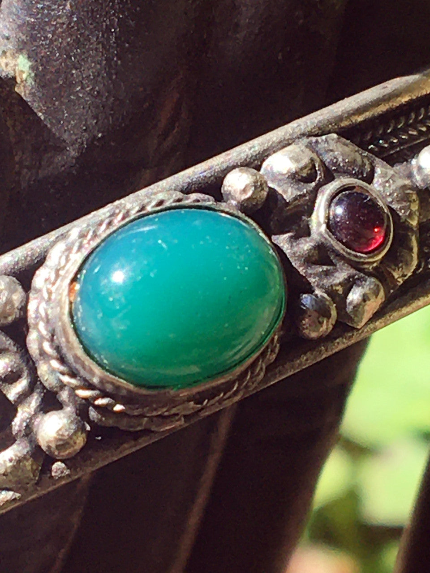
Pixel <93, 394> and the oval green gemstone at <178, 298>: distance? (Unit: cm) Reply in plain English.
Going straight from pixel <93, 394> to the oval green gemstone at <178, 298> covers 0.8 centimetres.
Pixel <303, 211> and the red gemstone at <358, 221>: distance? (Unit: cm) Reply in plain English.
Going straight from pixel <303, 211> to the red gemstone at <358, 221> covers 0.4 centimetres.
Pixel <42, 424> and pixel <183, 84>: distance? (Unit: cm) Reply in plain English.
Going straight from pixel <42, 424> to pixel <183, 84> covers 2.5 centimetres.
